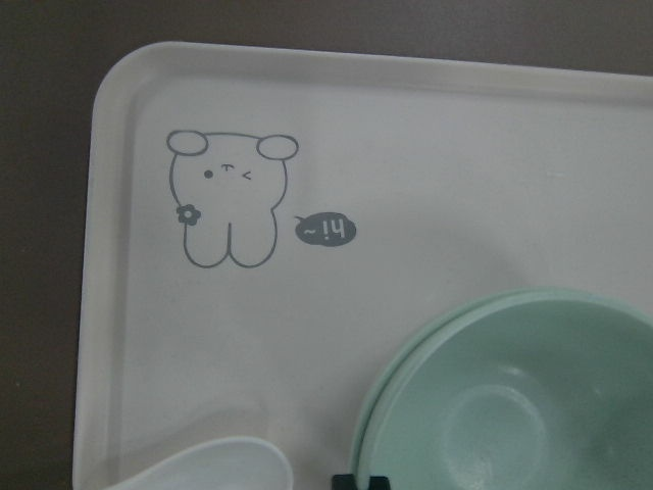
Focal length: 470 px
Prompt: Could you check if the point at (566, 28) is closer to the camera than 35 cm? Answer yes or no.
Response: Yes

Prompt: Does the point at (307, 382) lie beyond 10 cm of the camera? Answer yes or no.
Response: Yes

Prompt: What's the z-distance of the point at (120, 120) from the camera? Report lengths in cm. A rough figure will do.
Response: 21

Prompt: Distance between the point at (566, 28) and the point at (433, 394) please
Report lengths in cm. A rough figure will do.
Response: 20

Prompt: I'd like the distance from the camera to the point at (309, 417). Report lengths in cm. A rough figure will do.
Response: 22

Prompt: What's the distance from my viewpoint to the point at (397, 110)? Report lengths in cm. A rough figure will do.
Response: 23

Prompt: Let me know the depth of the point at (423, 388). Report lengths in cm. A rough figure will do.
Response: 20

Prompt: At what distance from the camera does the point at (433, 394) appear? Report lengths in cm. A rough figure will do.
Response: 20

